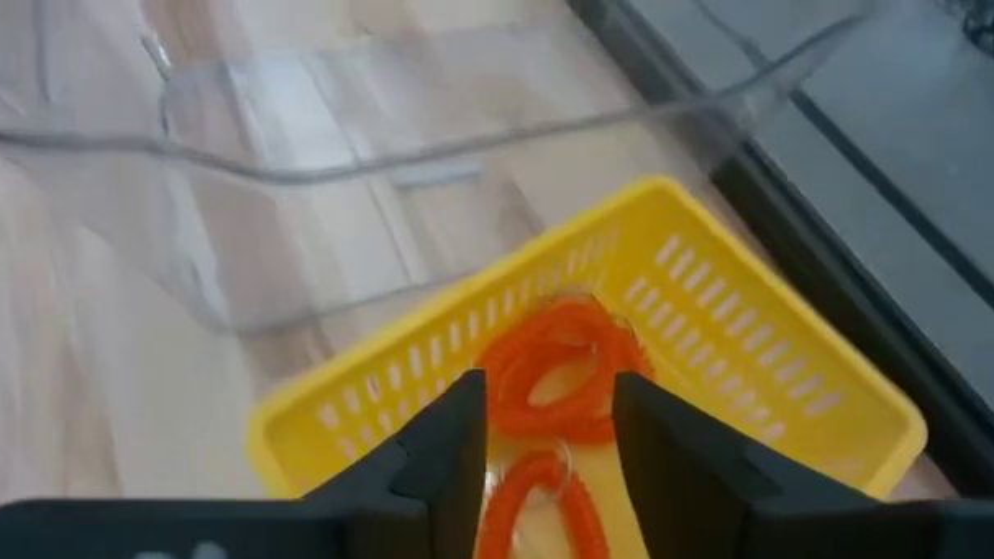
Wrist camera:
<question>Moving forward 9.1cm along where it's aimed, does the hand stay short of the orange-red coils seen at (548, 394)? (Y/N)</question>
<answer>N.</answer>
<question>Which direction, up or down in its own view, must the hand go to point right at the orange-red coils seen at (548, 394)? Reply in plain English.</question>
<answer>Down, in the camera frame.</answer>
